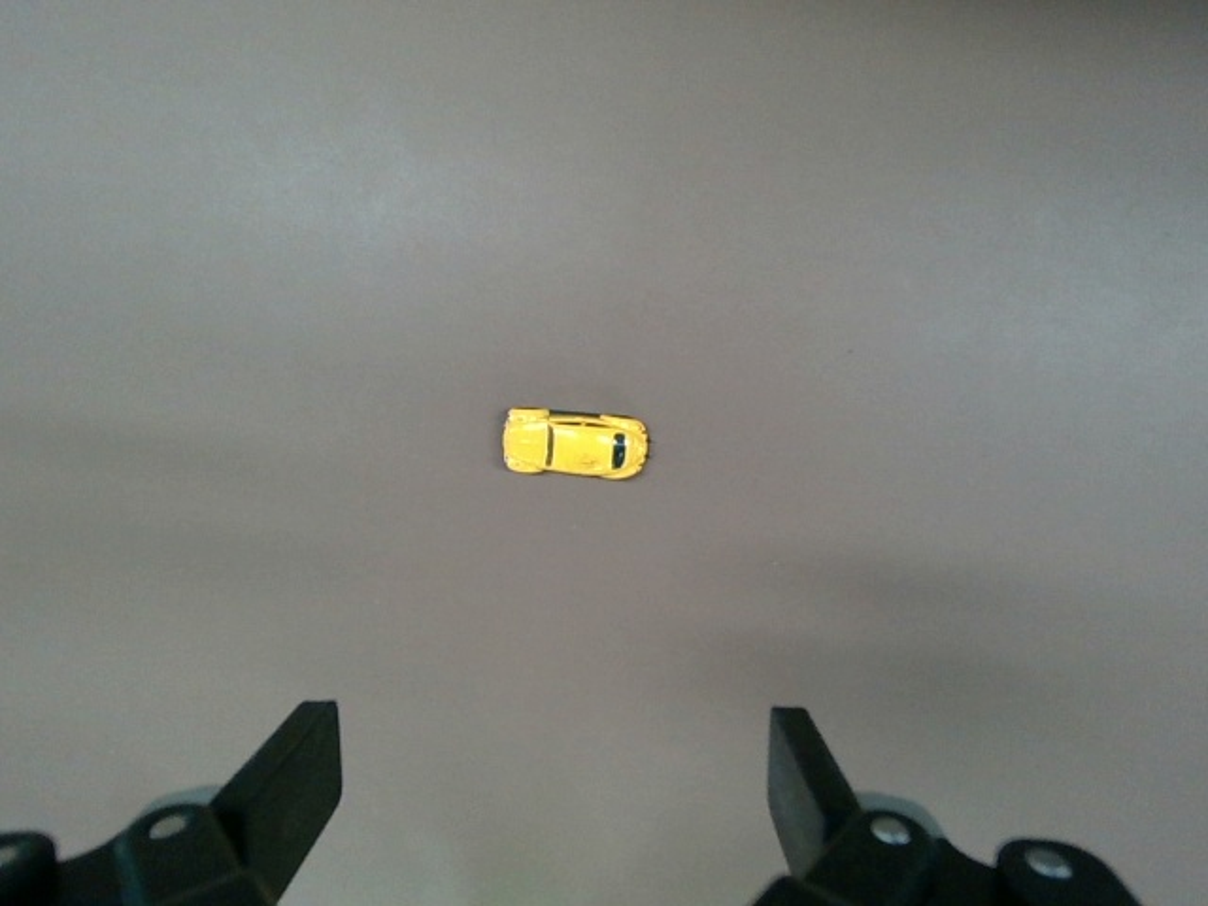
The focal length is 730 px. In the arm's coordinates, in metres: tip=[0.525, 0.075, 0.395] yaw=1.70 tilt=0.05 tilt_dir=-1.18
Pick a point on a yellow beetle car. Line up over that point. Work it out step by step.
Yellow beetle car: pixel (593, 444)
Going straight down, the gripper lands at: (611, 472)
Error right in the picture ≈ -0.012 m
Error up in the picture ≈ 0.022 m
Picture right, in the arm's axes = (cos(yaw), sin(yaw)) = (cos(1.70), sin(1.70)) = (-0.129, 0.992)
Picture up, in the arm's axes = (-sin(yaw), cos(yaw)) = (-0.992, -0.129)
Move = error right × picture right + error up × picture up = -0.012 × (-0.129, 0.992) + 0.022 × (-0.992, -0.129) = (-0.020, -0.015) m
Target = tip + move = (0.525, 0.075) + (-0.020, -0.015) = (0.505, 0.060) m
Length of the move = √((-0.020)² + (-0.015)²) = 0.025 m
Lined up before moving (within 0.02 m)? 0.025 ≥ 0.02, so no
